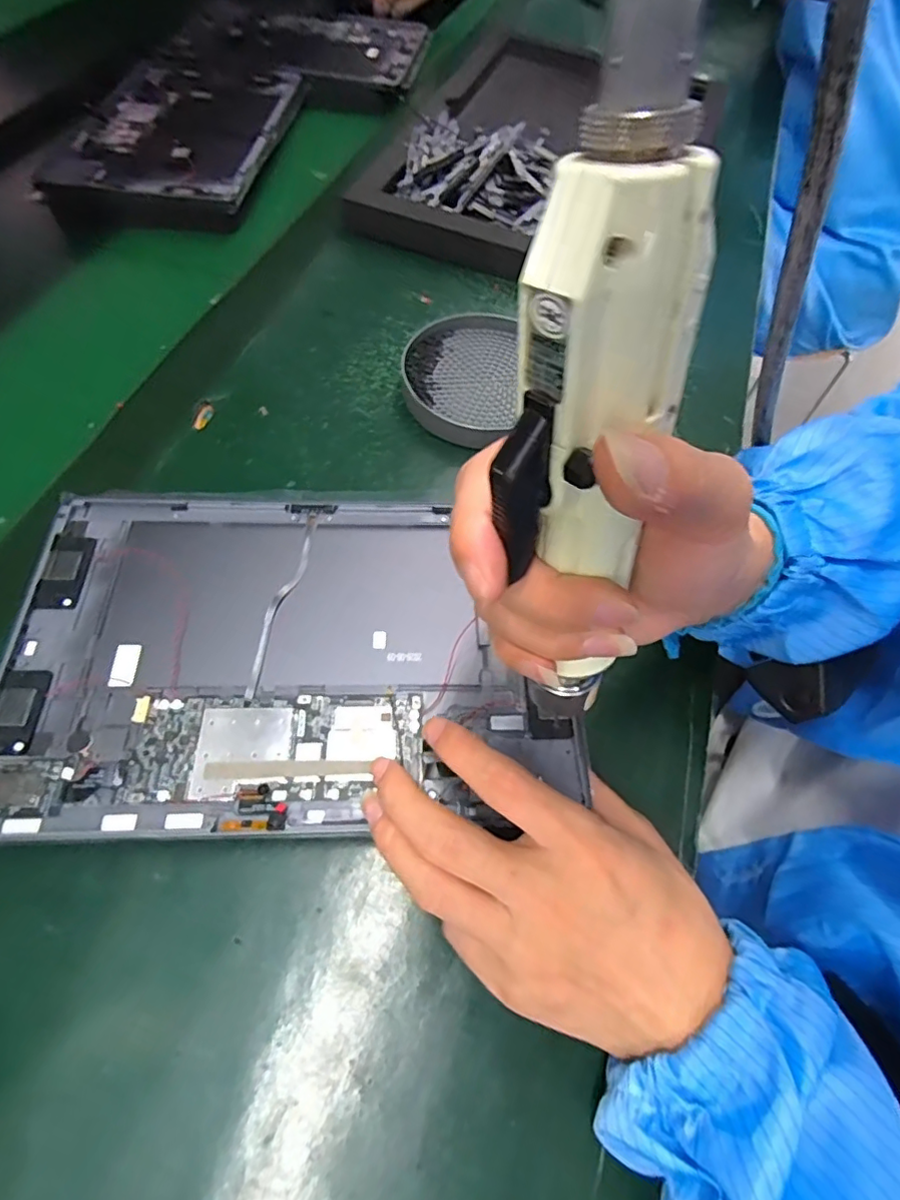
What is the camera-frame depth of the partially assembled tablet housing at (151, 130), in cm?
53.3
